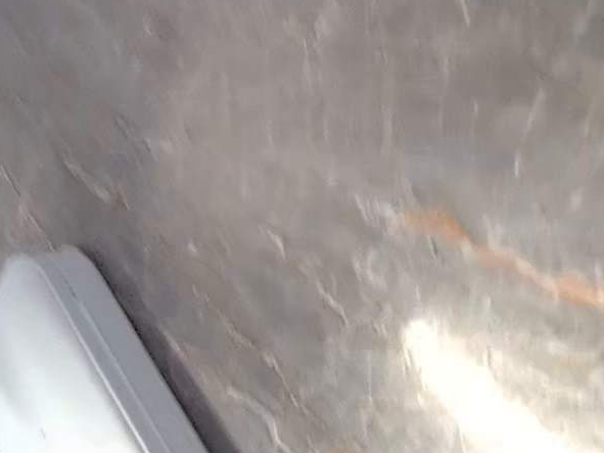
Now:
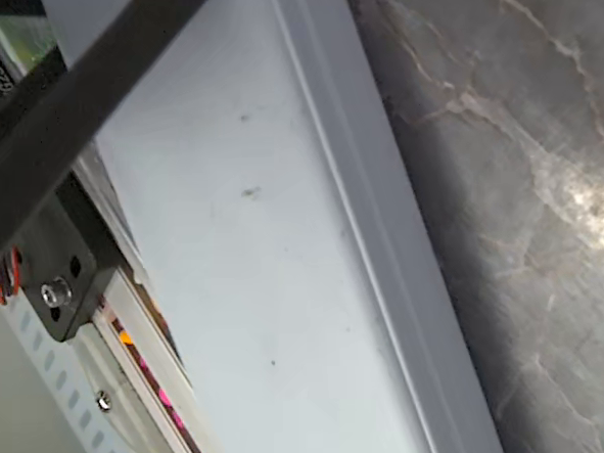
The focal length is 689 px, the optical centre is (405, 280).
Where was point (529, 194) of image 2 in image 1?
[270, 441]
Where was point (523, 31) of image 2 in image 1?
[249, 353]
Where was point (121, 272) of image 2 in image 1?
out of view
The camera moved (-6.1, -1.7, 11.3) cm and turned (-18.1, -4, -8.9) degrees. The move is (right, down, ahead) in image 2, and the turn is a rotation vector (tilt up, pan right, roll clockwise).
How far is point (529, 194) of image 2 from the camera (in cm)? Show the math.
Match in image 1: (270, 441)
Lens distortion: small, but non-square pixels can throw off triangulation
Depth ~ 14.8 cm
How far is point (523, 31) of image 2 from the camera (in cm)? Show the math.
Match in image 1: (249, 353)
Lens distortion: small, but non-square pixels can throw off triangulation
Depth ~ 13.8 cm
